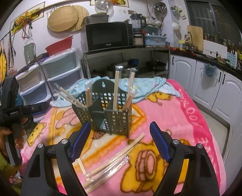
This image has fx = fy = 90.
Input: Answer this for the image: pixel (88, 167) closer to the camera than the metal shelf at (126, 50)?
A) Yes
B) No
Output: A
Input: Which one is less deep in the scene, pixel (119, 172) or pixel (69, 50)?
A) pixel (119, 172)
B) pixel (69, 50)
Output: A
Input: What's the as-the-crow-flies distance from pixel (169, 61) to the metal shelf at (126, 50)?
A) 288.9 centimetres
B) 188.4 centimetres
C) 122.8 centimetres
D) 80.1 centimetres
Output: D
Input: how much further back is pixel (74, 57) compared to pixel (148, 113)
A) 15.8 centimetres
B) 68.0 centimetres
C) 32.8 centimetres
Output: C
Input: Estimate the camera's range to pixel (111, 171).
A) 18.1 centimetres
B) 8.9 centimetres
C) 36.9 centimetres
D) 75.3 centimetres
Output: A
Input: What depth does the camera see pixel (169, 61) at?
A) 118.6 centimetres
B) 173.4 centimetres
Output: A
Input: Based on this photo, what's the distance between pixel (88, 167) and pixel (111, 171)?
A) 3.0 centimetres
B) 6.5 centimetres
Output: B
